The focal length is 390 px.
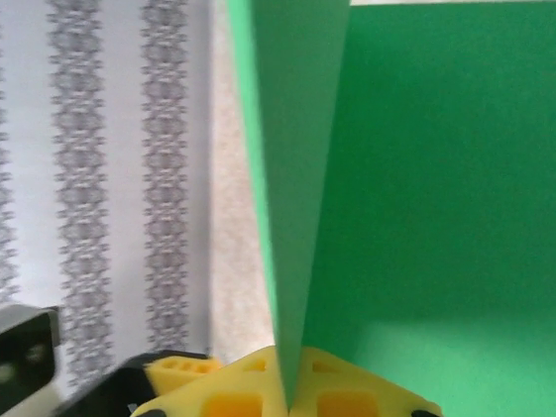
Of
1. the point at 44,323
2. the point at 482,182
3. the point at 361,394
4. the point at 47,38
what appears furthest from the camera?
the point at 47,38

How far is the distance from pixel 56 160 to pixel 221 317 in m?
0.36

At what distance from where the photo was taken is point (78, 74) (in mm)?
622

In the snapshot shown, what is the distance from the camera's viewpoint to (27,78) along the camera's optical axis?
59.8 cm

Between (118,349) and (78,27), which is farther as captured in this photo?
(118,349)

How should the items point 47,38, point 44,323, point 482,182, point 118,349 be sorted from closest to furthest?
point 482,182
point 44,323
point 47,38
point 118,349

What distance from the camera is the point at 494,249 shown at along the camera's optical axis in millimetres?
123

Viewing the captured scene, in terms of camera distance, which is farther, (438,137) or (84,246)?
(84,246)

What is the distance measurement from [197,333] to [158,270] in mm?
147

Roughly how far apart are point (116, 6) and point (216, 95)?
0.699 feet

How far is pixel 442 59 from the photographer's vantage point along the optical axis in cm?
12.5

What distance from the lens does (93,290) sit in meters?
0.67

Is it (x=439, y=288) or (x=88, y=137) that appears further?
(x=88, y=137)

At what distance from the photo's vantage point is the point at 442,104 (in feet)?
0.41

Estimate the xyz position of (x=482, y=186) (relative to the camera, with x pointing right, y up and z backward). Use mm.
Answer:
(66, 7, -124)

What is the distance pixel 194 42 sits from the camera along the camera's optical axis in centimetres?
68.2

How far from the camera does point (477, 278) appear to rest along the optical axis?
124 mm

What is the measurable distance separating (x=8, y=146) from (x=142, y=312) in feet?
1.12

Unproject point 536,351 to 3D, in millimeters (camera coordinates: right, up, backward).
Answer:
(83, -46, -120)

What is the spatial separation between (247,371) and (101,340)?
0.70 m

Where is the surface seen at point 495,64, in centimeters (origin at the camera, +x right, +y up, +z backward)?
(6.9, 4.6, -12.3)

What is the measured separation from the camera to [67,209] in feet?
2.09

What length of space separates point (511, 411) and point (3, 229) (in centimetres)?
69.8
